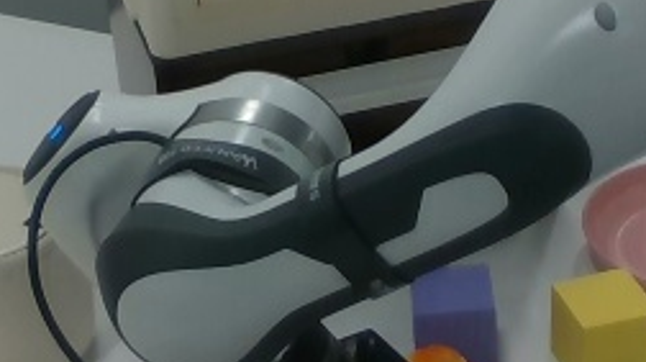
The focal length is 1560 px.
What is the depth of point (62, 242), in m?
0.87
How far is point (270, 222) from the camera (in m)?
0.71
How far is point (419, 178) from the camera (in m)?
0.68
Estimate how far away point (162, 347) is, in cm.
75.1
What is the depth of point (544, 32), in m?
0.66
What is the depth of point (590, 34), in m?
0.65
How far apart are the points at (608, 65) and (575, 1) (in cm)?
3.1
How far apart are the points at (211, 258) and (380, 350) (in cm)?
29.2
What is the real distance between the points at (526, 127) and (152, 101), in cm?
24.9
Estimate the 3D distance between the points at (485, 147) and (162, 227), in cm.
16.4
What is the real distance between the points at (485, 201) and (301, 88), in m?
0.17
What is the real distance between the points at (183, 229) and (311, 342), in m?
0.20
